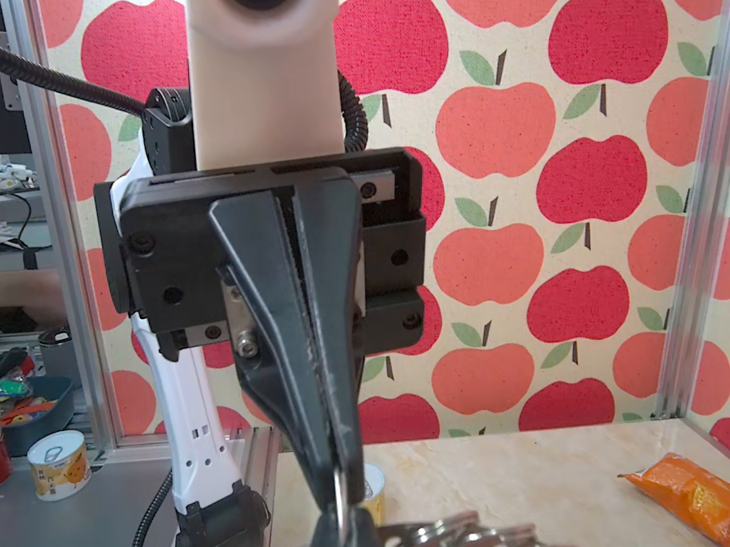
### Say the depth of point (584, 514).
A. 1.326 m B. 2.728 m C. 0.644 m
C

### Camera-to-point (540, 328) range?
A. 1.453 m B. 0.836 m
B

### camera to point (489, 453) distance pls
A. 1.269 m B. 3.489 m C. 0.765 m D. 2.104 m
C

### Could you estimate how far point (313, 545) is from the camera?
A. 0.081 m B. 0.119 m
A

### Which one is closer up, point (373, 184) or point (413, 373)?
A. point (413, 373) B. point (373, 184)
B

